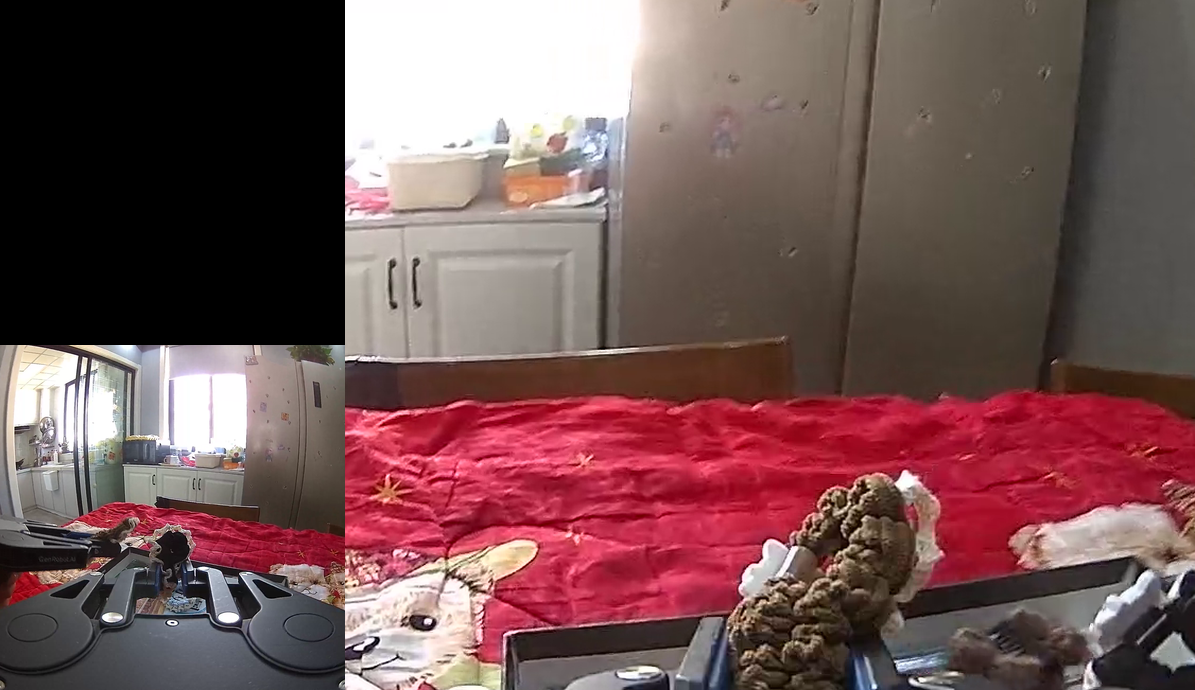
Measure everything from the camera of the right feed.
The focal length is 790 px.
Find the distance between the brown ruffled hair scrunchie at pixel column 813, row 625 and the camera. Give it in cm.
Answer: 13.8 centimeters
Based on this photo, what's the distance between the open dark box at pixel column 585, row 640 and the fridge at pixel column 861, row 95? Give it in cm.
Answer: 129.6 centimeters
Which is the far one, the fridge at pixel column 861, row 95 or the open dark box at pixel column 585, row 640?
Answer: the fridge
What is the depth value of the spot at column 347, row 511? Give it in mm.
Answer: 423 millimeters
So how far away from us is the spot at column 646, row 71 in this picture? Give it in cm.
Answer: 132.3 centimeters
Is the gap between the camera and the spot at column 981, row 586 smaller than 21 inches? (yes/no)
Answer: yes
